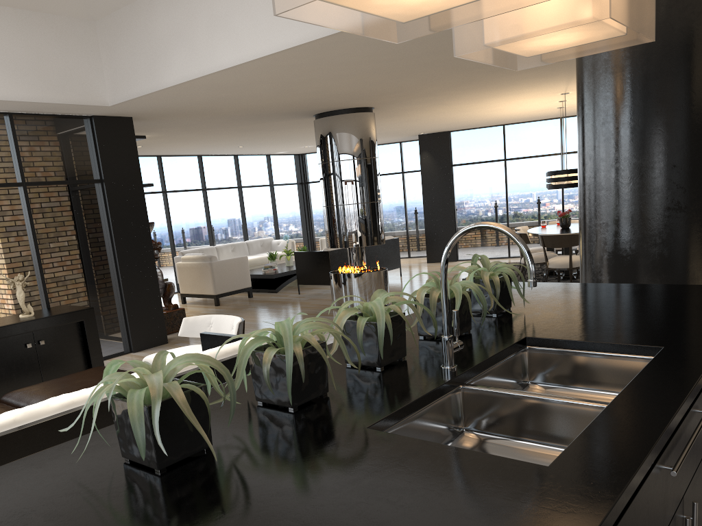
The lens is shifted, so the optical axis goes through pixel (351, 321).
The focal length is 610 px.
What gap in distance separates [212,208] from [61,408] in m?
10.8

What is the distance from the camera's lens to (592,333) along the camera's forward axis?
78.3 inches

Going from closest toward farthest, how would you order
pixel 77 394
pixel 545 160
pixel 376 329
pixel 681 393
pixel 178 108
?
pixel 681 393 < pixel 376 329 < pixel 77 394 < pixel 178 108 < pixel 545 160

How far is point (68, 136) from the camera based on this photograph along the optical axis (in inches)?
260

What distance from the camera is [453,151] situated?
12.7 metres

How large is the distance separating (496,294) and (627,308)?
50 centimetres

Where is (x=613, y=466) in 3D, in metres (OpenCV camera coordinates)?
(0.47, 0.26, 1.08)

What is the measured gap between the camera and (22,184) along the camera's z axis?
6225 millimetres

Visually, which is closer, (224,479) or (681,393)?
(224,479)

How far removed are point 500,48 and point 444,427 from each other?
1482mm

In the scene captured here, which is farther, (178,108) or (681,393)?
(178,108)

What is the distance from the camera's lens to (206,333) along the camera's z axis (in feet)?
13.8

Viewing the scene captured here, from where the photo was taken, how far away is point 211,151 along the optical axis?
12.2 meters

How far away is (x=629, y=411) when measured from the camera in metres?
1.32

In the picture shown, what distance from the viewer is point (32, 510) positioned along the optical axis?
1.13 meters

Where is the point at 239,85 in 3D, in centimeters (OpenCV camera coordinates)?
(-107, -227, 584)

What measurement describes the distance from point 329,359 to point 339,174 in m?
6.62

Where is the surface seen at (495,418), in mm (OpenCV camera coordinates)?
(395, 265, 1651)

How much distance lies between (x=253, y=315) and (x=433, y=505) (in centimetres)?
817

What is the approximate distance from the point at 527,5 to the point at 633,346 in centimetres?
102

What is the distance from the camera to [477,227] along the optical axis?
157cm

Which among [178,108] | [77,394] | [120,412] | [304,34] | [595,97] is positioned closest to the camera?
[120,412]

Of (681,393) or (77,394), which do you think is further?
(77,394)
